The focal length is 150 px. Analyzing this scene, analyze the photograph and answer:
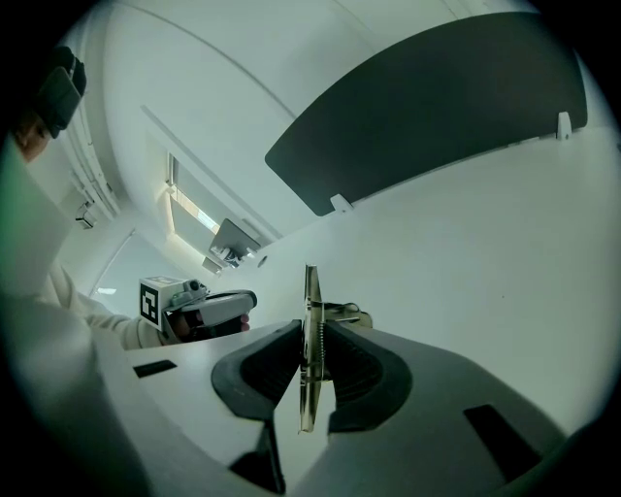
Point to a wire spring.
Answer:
(310, 291)

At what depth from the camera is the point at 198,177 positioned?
1.952ft

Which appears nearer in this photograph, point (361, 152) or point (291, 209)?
point (361, 152)

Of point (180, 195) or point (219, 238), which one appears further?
point (180, 195)

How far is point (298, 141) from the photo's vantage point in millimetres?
303

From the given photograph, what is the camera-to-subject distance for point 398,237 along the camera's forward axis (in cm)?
24.6

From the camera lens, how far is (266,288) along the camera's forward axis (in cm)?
46.0

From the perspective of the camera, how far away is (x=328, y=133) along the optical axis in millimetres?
272

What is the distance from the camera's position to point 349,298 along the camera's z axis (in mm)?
240

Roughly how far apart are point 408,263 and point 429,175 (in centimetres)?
23.5

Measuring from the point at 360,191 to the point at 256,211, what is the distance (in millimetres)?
542

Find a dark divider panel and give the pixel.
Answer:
(436, 108)

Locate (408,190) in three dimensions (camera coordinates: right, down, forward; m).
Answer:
(0.220, -0.130, 0.289)

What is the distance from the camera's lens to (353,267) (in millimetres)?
278

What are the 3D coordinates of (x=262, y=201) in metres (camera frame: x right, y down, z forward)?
(-0.239, -0.216, 0.650)

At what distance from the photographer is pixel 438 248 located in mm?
180

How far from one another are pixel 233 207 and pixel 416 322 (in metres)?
0.841

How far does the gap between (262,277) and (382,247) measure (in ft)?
1.482

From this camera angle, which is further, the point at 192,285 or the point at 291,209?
the point at 291,209
